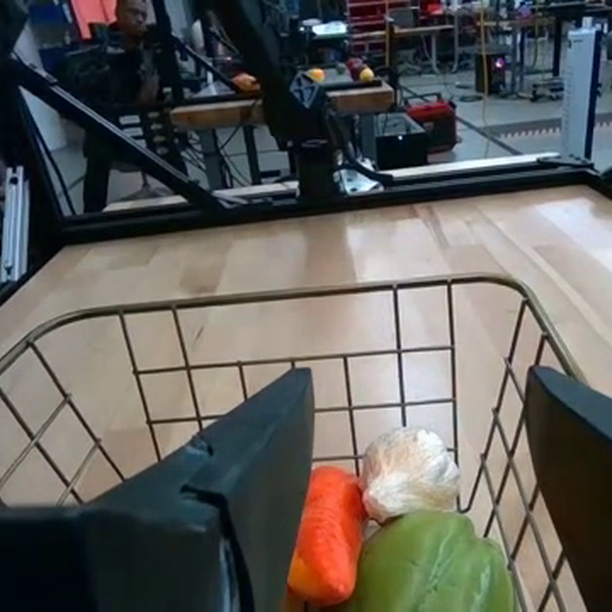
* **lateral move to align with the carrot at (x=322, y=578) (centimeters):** left 2.4
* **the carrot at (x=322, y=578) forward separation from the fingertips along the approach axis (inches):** 1.3
